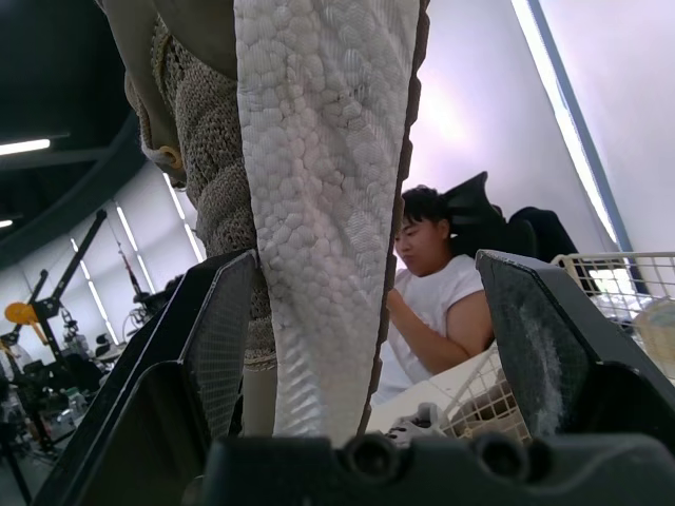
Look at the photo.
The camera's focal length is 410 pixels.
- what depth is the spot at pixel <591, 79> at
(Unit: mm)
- It's roughly 929 mm from the lens.
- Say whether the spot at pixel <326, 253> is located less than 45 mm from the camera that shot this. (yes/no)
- no
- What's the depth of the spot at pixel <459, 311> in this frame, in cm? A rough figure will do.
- Its depth is about 93 cm.
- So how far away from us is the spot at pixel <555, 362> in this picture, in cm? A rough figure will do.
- Looks like 7 cm.
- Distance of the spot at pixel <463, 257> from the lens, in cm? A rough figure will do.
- Looks like 97 cm.
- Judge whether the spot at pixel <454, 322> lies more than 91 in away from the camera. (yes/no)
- no
